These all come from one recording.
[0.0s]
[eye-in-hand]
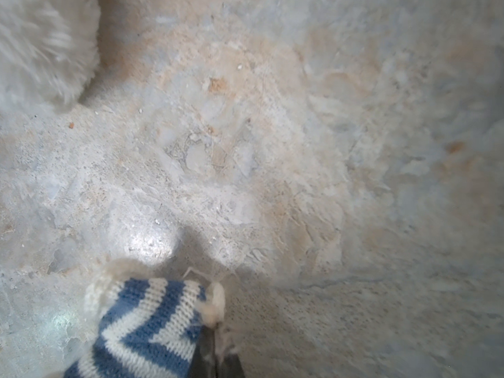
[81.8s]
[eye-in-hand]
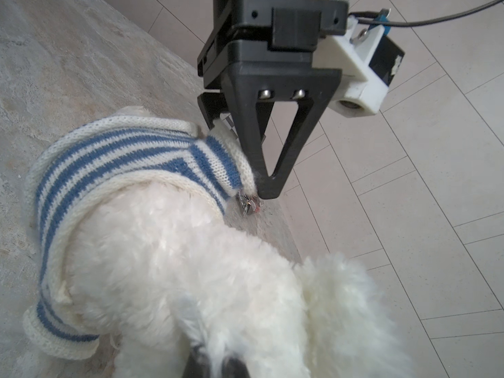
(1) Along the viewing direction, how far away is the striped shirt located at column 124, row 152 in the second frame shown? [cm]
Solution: 10.6 cm
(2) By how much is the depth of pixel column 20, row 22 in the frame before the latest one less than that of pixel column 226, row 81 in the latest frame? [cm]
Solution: 6.7 cm
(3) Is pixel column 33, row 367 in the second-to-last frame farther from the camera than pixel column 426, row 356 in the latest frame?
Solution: No
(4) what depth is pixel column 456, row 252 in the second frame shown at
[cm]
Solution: 58.2 cm
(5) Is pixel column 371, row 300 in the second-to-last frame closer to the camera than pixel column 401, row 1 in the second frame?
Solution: Yes
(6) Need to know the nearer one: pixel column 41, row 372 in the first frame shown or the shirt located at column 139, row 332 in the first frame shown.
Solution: The shirt located at column 139, row 332 in the first frame shown
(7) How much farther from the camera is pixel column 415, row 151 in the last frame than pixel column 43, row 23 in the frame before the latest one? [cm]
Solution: 57.0 cm
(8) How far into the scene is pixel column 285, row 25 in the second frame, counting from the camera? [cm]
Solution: 12.9 cm
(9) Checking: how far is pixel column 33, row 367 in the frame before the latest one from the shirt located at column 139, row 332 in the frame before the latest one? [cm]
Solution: 12.8 cm
